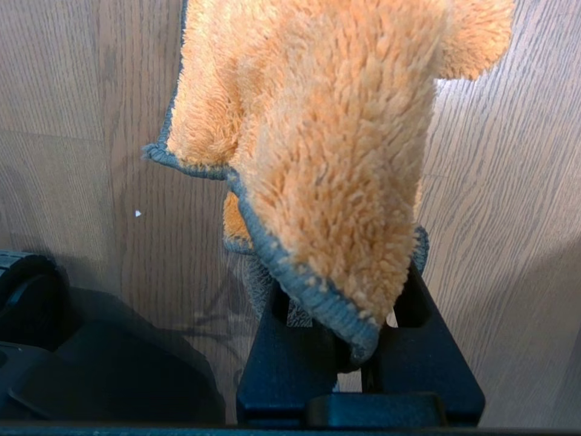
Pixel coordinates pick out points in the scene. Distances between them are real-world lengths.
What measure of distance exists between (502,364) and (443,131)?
1.191ft

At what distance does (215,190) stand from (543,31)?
377mm

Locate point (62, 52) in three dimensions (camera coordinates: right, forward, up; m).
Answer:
(-0.229, 0.394, 0.167)

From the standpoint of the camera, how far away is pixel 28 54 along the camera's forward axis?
0.396m

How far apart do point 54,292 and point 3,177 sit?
0.483 ft

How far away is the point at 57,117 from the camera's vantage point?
0.422 meters

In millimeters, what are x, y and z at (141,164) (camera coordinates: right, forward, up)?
(-167, 439, 60)

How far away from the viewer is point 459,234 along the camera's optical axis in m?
0.460

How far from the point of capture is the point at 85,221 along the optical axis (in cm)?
47.1

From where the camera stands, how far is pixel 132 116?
1.369ft

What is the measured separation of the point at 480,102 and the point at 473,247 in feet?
0.575

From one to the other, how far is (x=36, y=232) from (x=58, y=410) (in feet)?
0.831

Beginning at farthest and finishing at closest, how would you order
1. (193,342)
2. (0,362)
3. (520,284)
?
1. (193,342)
2. (520,284)
3. (0,362)

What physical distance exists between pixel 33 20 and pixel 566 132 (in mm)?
557

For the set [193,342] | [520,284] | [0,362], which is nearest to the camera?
[0,362]

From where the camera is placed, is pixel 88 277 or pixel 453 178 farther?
pixel 88 277

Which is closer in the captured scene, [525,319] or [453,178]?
[453,178]

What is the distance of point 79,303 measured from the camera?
0.521 meters

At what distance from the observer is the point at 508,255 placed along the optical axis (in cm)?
47.0

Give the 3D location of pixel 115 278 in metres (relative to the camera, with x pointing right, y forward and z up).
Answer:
(-0.225, 0.503, -0.077)

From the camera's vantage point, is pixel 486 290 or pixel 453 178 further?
pixel 486 290

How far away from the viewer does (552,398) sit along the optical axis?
0.565 metres

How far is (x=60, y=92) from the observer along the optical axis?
1.345ft
